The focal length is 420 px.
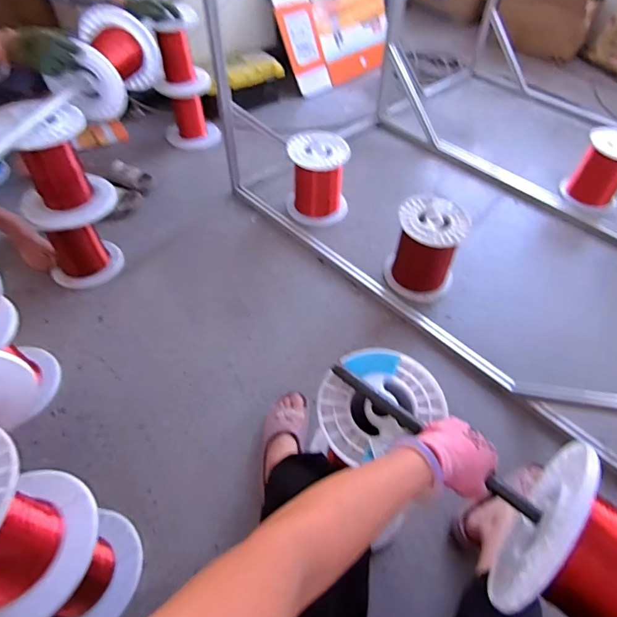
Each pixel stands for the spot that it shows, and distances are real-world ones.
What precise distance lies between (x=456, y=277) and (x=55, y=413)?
110.3cm

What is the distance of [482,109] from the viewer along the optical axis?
1838 mm

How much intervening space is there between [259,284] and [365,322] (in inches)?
12.80

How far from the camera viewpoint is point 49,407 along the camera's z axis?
100.8 centimetres

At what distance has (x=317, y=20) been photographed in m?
1.829

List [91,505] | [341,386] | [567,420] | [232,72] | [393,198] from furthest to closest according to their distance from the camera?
1. [232,72]
2. [393,198]
3. [567,420]
4. [91,505]
5. [341,386]

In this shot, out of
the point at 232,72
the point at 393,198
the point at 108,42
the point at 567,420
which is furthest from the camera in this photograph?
the point at 232,72

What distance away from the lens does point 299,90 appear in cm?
189.6

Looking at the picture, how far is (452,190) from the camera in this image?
1.497 meters

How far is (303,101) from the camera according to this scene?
1.925m

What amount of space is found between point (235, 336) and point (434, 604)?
2.355ft

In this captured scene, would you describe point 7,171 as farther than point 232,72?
No

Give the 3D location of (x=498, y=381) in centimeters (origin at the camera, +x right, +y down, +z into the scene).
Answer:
(48.4, 18.1, 103.8)

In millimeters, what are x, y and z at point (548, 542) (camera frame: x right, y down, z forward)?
(239, 230, 414)

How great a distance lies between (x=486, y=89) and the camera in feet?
6.363

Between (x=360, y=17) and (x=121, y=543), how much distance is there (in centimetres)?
238.5

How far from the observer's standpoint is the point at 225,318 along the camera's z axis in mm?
1162

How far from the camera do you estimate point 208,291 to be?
1212mm

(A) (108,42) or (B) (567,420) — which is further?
(A) (108,42)

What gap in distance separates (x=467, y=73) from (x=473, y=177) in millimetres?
901

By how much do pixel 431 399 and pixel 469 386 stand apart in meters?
0.550

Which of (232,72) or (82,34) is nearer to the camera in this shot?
(82,34)

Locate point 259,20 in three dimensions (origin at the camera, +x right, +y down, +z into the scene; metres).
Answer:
(-0.212, -1.268, 1.767)
